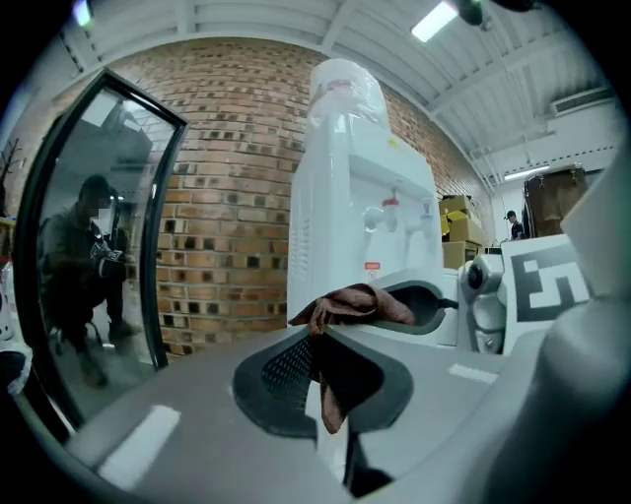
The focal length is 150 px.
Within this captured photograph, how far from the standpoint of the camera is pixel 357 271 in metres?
0.223

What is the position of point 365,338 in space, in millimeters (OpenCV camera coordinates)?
(31, 54, 81)

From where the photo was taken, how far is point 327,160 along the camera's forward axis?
194 millimetres

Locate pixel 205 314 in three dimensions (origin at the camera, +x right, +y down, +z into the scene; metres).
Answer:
(-0.393, 0.232, 0.448)

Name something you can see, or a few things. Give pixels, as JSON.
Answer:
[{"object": "cloth", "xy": [330, 393]}]

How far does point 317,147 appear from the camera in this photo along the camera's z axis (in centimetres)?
23.4

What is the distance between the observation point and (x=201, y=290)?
45.1 cm

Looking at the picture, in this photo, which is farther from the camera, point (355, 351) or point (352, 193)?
point (352, 193)

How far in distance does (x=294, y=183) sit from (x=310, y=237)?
0.241 metres

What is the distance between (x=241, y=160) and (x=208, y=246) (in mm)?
361

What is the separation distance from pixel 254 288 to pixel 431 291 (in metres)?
0.532

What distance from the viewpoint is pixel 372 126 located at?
21.7cm

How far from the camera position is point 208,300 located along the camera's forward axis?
457 millimetres

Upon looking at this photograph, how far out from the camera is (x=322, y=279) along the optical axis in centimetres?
19.2

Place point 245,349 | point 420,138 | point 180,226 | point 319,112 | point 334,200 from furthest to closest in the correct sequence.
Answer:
1. point 420,138
2. point 180,226
3. point 319,112
4. point 334,200
5. point 245,349

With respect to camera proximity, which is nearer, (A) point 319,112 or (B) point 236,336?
(A) point 319,112

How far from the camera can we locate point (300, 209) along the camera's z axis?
1.073ft

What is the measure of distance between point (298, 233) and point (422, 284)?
0.867 ft
